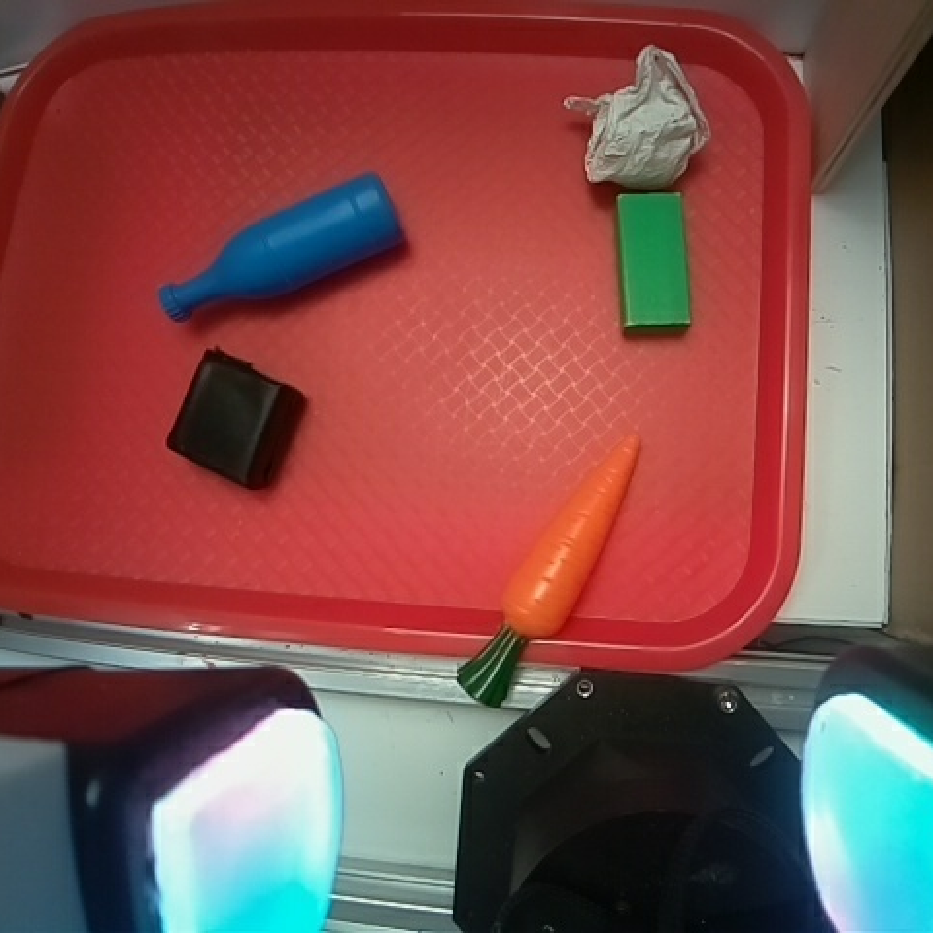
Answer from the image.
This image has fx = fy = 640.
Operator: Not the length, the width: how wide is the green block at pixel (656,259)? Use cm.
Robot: 3.2 centimetres
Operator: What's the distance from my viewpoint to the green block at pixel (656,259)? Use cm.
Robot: 28.8 centimetres
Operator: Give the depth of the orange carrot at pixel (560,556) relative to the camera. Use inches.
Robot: 10.8 inches
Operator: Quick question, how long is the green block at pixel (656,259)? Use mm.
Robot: 64 millimetres
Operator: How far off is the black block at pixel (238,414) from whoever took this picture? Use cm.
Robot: 27.5 centimetres
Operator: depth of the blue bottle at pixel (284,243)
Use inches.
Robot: 11.0 inches
